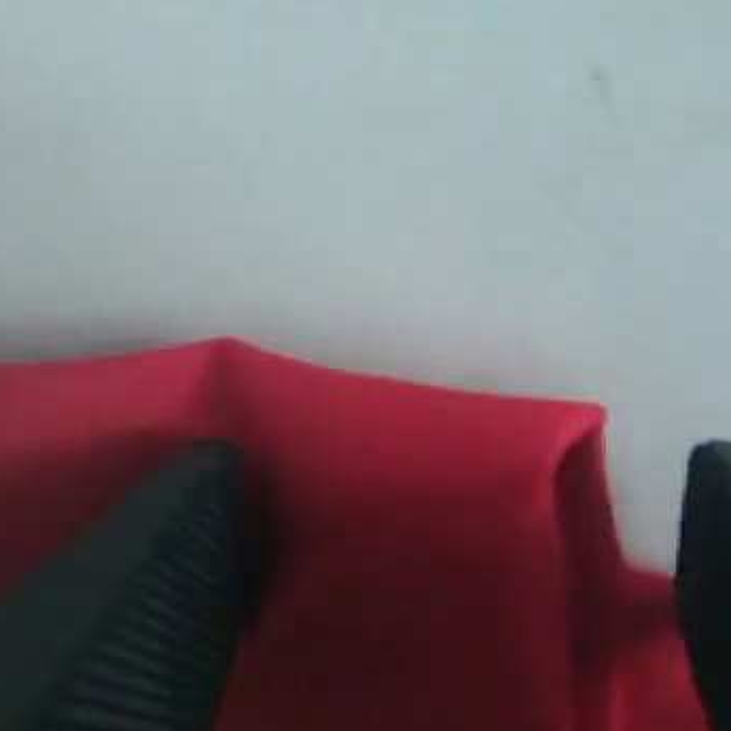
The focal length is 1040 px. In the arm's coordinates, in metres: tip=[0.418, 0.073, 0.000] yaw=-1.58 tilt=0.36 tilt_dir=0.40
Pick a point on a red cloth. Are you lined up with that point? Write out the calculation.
Red cloth: at (460, 626)
Where the gripper would land: (472, 519)
Gap right in the picture ≈ -0.001 m
Gap up in the picture ≈ -0.012 m
Picture right, in the arm's axes = (cos(yaw), sin(yaw)) = (cos(-1.58), sin(-1.58)) = (-0.009, -1.000)
Picture up, in the arm's axes = (-sin(yaw), cos(yaw)) = (1.000, -0.009)
Move = gap right × picture right + gap up × picture up = -0.001 × (-0.009, -1.000) + (-0.012) × (1.000, -0.009) = (-0.012, 0.001) m
Goal = tip + move = (0.418, 0.073) + (-0.012, 0.001) = (0.406, 0.074) m
Distance to move = √((-0.012)² + 0.001²) = 0.012 m
Lined up (within 0.02 m)? 0.012 < 0.02, so yes
